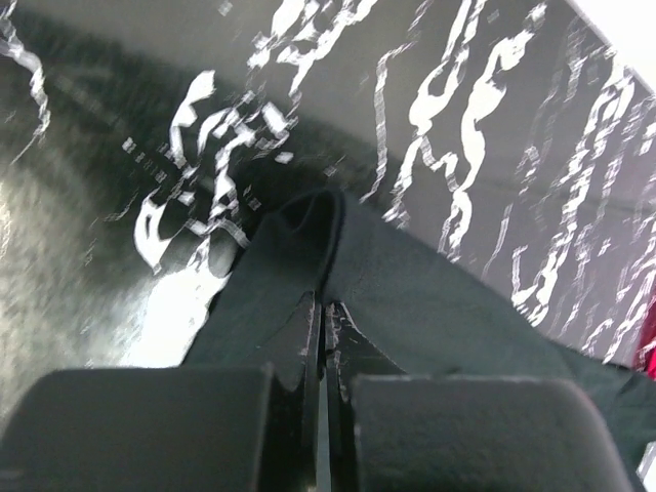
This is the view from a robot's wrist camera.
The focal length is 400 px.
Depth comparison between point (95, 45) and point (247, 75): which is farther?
Point (247, 75).
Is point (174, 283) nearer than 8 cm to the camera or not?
No.
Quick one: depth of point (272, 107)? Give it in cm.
17.0 cm.
